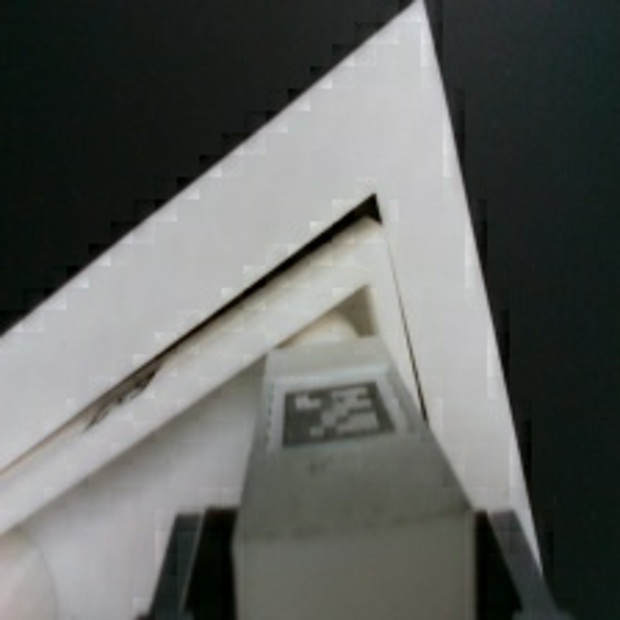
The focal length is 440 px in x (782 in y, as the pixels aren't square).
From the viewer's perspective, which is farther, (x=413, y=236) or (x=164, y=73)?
(x=164, y=73)

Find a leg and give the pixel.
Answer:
(339,444)

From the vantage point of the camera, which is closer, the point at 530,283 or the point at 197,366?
the point at 197,366

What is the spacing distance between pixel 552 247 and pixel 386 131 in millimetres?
64

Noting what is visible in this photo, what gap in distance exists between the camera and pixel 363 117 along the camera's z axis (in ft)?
0.35

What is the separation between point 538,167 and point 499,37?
25mm

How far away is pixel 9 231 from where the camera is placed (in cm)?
14.8

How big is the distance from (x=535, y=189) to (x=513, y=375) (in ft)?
0.11

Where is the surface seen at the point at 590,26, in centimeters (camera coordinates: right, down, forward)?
(8.0, -4.6, 12.7)

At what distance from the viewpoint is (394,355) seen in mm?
113

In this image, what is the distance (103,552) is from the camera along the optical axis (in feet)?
0.51

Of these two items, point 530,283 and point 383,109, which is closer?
point 383,109

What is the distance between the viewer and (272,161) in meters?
0.11

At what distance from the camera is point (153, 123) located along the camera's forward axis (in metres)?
0.14

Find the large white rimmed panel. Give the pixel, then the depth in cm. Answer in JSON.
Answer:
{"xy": [250, 264], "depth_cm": 11.3}

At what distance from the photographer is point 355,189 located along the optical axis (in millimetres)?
109

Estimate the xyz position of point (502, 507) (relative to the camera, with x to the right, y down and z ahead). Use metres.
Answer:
(0.049, 0.030, 0.116)

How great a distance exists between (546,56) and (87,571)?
180 mm

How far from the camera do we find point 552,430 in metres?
0.14
